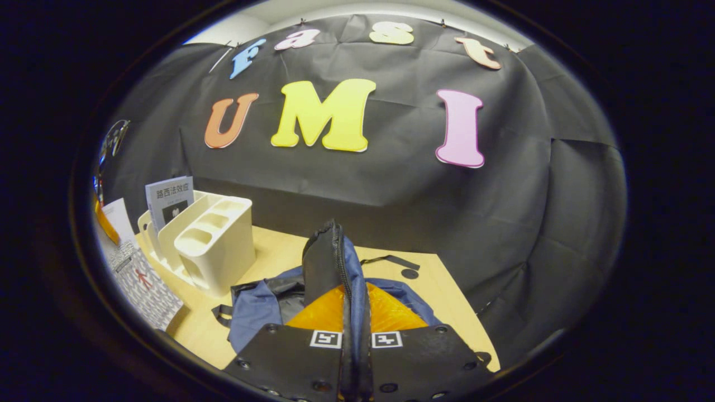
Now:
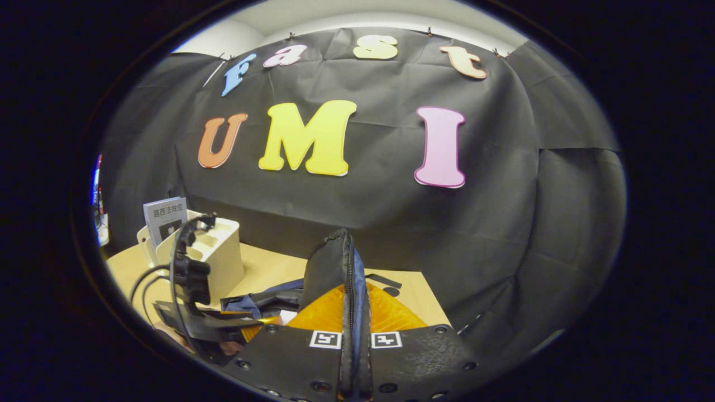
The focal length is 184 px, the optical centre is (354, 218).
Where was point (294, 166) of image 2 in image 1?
[309, 142]
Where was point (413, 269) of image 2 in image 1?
[429, 251]
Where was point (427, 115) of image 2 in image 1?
[446, 97]
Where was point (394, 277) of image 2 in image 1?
[411, 259]
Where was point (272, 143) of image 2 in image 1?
[286, 119]
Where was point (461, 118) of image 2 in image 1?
[479, 102]
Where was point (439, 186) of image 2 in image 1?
[459, 165]
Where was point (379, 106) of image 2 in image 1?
[397, 86]
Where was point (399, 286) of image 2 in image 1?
[417, 267]
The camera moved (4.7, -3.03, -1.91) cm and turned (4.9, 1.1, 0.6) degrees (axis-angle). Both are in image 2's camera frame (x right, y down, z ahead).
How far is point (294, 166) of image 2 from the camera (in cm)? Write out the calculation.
Match in image 1: (309, 142)
Lens distortion: too large to triangulate
Depth by eye ≈ 57.8 cm
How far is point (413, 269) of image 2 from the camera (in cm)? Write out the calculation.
Match in image 1: (429, 251)
Lens distortion: too large to triangulate
Depth by eye ≈ 62.1 cm
